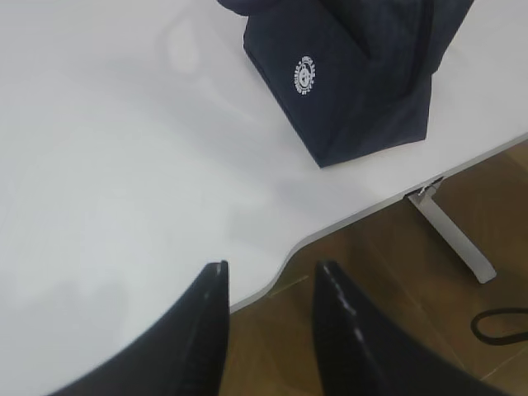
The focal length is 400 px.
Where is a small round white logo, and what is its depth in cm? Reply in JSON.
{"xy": [305, 77], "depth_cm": 39.2}
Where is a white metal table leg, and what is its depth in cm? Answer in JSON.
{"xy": [457, 239], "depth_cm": 118.0}
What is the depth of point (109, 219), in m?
0.38
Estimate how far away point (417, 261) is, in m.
1.19
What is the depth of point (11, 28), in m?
0.56
